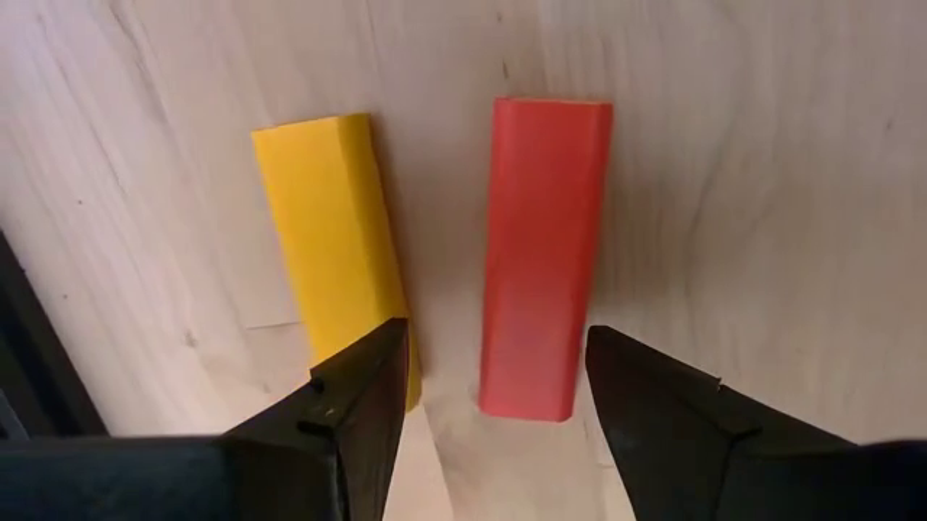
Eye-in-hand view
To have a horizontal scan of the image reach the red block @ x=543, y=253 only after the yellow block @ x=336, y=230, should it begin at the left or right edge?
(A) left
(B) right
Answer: (A) left
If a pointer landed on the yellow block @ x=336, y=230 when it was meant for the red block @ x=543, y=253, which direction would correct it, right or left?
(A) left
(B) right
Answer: (B) right
